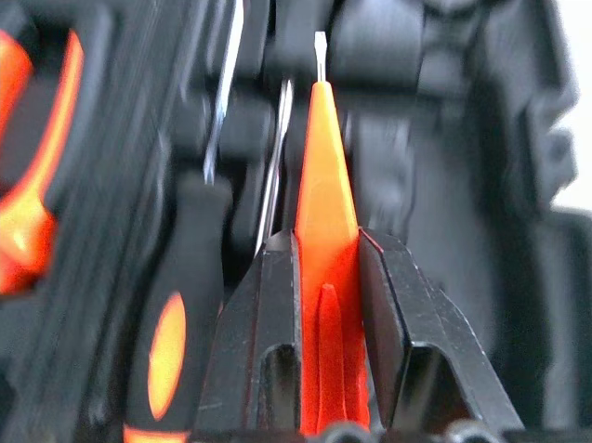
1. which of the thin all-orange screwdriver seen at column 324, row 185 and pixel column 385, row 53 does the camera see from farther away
pixel column 385, row 53
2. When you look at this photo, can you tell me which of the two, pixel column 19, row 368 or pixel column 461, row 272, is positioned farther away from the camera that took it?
pixel column 461, row 272
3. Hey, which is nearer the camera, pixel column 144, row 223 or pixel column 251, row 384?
pixel column 251, row 384
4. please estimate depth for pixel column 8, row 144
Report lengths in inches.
4.7
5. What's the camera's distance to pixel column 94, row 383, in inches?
3.6
